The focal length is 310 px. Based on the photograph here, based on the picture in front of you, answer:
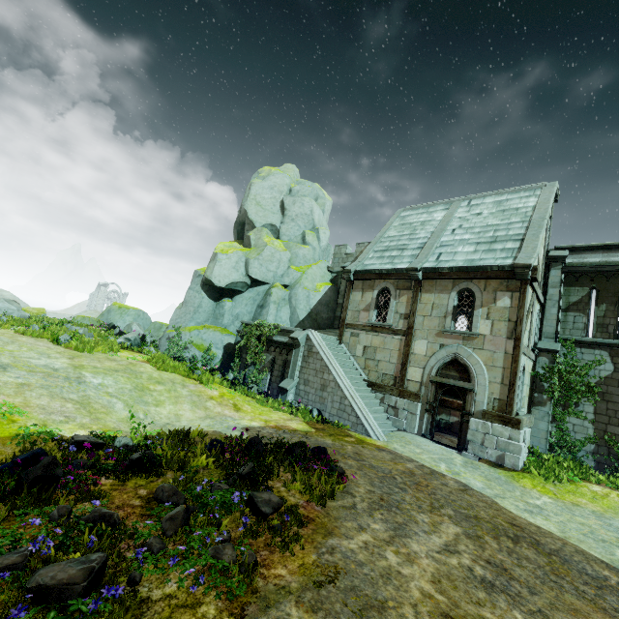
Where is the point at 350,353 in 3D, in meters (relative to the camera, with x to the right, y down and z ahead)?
(2.21, 2.37, 16.64)

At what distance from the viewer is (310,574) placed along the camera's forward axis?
162 inches

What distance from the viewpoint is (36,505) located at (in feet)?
14.0

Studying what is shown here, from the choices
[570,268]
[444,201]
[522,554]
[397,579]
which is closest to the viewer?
[397,579]

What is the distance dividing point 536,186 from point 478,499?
15.7 m

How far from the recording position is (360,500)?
258 inches

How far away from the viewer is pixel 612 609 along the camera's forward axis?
16.0ft

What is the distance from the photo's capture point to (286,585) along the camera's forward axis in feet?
12.6

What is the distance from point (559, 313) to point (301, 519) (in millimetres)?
15497

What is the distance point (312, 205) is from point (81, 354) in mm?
19868

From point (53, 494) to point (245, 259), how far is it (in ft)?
60.4

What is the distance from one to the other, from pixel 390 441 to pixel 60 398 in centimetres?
1080

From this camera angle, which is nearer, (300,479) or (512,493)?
(300,479)

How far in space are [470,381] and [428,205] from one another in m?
12.1

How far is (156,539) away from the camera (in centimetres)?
397

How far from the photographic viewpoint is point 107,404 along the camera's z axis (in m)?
8.93

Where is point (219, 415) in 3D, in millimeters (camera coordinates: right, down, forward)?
(-3182, 3727, 10891)

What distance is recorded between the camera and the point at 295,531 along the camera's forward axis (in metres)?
4.83

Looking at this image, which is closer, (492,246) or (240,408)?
(240,408)

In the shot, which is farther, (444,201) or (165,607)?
(444,201)

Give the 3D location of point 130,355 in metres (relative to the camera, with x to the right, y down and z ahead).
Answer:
(-7.92, 2.03, 13.66)

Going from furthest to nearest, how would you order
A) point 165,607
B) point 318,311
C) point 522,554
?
point 318,311 → point 522,554 → point 165,607

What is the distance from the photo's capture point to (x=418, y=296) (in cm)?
1471
